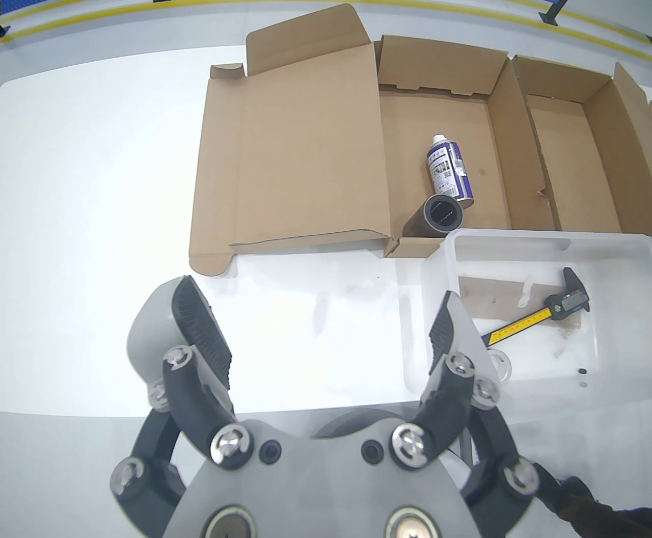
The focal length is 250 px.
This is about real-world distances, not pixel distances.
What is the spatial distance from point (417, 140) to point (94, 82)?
57.5 centimetres

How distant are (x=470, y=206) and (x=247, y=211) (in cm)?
33.3

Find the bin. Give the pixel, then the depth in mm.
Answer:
[443, 253], 260 mm

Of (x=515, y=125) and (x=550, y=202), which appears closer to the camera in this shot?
(x=550, y=202)

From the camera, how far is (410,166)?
37.7 centimetres

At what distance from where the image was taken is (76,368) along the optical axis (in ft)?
1.00

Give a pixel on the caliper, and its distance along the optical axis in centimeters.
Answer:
(550,310), 32.9 centimeters

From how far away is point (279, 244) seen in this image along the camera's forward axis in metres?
0.30

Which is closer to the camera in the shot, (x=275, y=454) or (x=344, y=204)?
(x=275, y=454)

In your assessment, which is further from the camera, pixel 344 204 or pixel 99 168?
pixel 99 168

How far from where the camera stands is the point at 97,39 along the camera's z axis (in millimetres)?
415

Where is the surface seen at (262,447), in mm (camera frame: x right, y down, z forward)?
(-14, 43, 60)

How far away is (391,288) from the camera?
34.1 centimetres

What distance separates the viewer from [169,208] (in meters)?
0.35

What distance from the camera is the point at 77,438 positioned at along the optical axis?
28.9cm

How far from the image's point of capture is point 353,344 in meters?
0.33

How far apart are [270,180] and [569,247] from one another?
40.5cm

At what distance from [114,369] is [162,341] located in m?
0.32

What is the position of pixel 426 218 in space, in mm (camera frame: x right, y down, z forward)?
(126, -70, 284)
